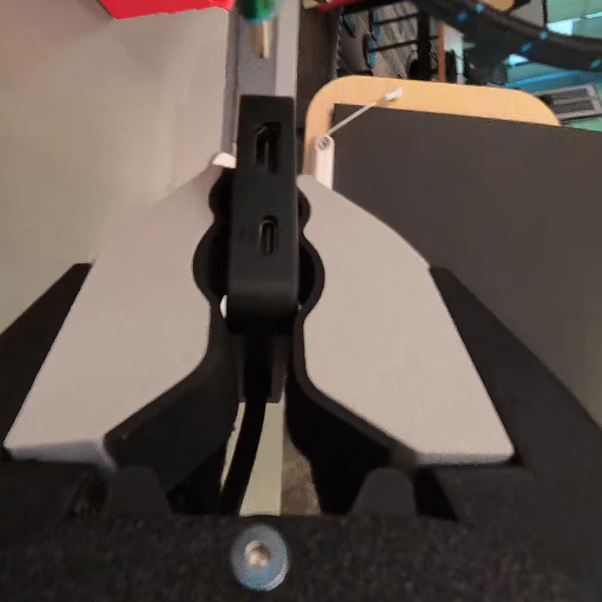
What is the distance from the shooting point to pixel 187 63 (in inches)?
17.03

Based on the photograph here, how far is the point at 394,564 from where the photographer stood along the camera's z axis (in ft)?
0.180

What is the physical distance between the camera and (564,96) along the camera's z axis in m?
1.738

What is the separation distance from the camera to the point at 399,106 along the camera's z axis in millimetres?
425

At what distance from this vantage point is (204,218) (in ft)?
0.340

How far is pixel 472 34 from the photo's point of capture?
0.297ft

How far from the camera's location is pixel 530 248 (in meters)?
0.442

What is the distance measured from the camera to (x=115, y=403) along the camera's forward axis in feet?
0.227
